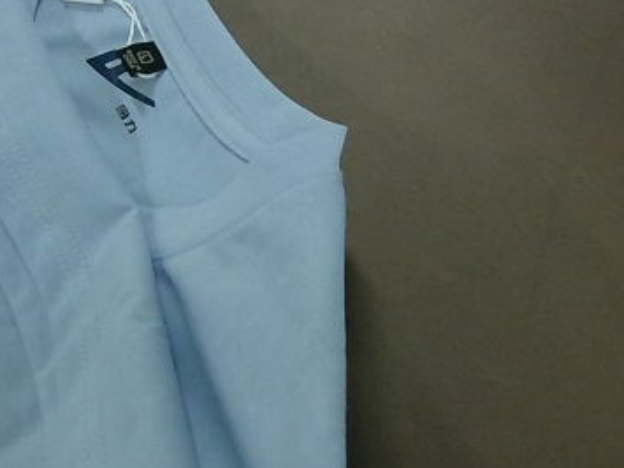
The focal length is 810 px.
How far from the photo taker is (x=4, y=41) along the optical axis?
0.291 metres

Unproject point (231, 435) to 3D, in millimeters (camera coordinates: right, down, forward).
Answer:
(-22, 54, 220)

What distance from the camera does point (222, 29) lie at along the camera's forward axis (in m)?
0.295

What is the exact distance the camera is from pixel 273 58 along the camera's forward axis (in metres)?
0.292

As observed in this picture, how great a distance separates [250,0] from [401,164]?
8.6 cm

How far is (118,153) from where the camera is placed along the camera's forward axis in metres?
0.288

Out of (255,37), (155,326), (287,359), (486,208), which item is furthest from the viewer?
(255,37)

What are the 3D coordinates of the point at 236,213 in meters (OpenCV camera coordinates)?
(-0.024, -0.006, 0.258)

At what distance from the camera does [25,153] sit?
0.901 ft

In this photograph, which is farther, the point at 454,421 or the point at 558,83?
the point at 558,83

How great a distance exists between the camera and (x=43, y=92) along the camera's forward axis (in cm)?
28.1

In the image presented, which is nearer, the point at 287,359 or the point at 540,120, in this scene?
the point at 287,359

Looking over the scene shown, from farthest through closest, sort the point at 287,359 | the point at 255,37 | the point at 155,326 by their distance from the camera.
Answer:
the point at 255,37
the point at 155,326
the point at 287,359

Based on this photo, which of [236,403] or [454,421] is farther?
[454,421]

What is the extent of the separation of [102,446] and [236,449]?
0.041 meters

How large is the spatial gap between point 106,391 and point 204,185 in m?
0.079

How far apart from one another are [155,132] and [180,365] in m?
0.090

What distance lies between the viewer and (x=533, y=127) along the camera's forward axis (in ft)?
0.904

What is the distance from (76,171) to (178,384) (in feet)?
0.275

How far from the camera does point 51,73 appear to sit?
0.934 feet

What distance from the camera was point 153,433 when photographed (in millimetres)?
221

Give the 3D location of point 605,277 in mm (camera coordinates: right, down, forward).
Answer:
(90, 13, 260)

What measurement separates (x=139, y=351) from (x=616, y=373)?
141 millimetres
